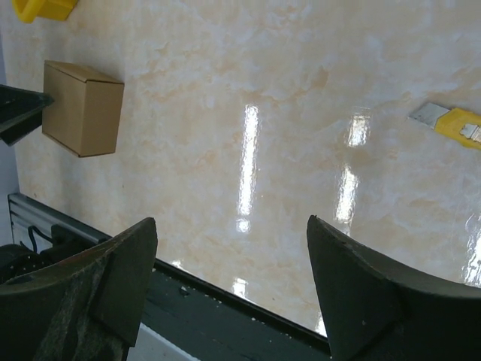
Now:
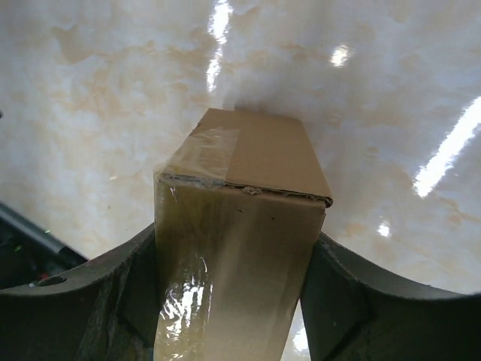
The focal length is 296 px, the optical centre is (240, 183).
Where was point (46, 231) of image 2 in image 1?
[90, 225]
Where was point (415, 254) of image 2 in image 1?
[268, 137]
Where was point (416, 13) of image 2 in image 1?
[220, 19]
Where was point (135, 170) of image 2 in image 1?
[133, 152]
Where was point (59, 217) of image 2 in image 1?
[98, 210]
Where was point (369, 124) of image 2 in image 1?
[222, 73]
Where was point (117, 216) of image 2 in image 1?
[127, 190]
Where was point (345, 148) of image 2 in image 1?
[217, 90]
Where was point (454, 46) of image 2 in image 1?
[237, 25]
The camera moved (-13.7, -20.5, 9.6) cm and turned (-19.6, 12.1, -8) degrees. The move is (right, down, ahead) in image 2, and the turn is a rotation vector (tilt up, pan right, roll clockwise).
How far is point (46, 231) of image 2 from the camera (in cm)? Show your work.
Match in image 1: (90, 225)
Lens distortion: small
With the camera's turn undone = (90, 225) rotated by (19.6, -12.1, 8) degrees = (-3, 91)
Disparity in y = 91 - 231 = -140 px
Pixels from centre = 91 - 183 = -92 px
Depth = (focal length * move down - pixels from centre * move ahead) / disparity = (296 * (-20.5) - (-92) * 9.6) / (-140) = (-6068 - (-883.2)) / (-140) = -5184.8 / (-140) = 37.0 cm
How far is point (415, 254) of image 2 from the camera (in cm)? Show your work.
Match in image 1: (268, 137)
Lens distortion: small
With the camera's turn undone = (268, 137) rotated by (19.6, -12.1, 8) degrees = (219, 23)
Disparity in y = 23 - 254 = -231 px
Pixels from centre = 23 - 183 = -160 px
Depth = (focal length * move down - pixels from centre * move ahead) / disparity = (296 * (-20.5) - (-160) * 9.6) / (-231) = (-6068 - (-1536)) / (-231) = -4532 / (-231) = 19.6 cm
